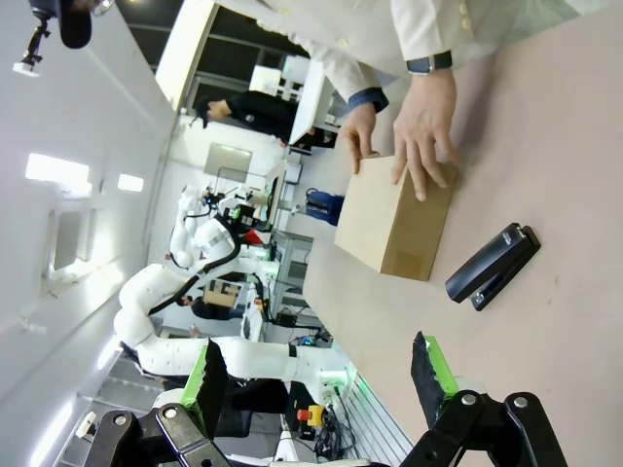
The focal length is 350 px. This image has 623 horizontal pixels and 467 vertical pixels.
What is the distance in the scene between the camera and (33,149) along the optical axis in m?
1.846

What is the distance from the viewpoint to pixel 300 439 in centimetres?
115.0

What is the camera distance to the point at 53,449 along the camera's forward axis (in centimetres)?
231.0

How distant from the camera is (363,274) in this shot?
0.777 metres

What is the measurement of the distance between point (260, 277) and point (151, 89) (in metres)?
3.199

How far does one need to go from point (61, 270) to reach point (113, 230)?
1.361 metres

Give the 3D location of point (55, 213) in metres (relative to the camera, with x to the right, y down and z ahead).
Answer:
(-2.093, -0.236, 2.366)

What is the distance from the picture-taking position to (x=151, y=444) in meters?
0.085

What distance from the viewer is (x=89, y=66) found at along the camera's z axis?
7.390ft

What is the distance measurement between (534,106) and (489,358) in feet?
1.020

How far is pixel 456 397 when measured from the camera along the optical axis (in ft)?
0.324

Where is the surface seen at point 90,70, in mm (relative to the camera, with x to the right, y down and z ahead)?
(-1845, -1431, 2294)

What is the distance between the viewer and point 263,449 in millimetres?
3738

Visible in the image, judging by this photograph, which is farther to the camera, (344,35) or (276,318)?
(276,318)

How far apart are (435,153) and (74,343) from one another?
386.6 cm

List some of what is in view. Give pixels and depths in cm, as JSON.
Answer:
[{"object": "box", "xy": [394, 222], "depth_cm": 50.7}]

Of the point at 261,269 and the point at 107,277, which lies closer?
the point at 261,269

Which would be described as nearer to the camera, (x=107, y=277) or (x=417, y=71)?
(x=417, y=71)
